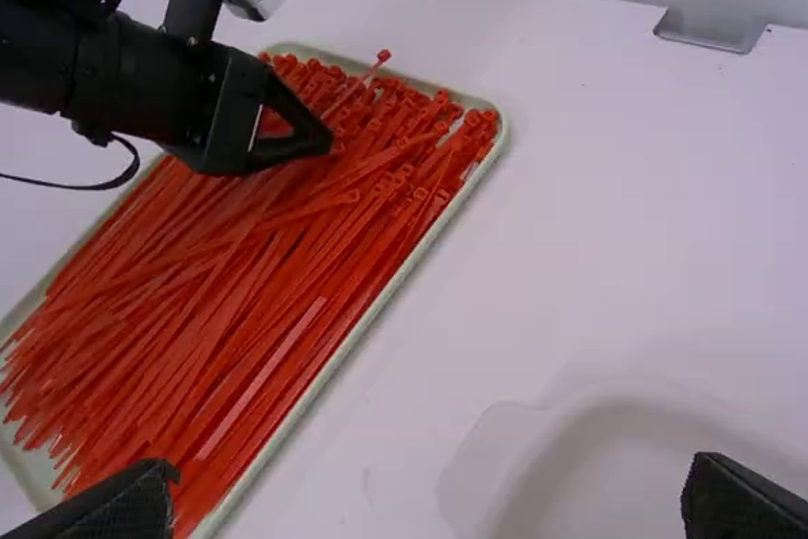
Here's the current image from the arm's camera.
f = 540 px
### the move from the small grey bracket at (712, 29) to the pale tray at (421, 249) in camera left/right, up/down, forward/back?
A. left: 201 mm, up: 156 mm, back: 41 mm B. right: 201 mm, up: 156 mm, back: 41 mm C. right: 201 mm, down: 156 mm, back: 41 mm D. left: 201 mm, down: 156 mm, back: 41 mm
D

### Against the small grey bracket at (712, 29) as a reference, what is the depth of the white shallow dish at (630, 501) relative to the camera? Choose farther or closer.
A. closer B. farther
A

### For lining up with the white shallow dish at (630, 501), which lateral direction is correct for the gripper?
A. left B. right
B

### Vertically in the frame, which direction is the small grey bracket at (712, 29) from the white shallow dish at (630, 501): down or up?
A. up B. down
A

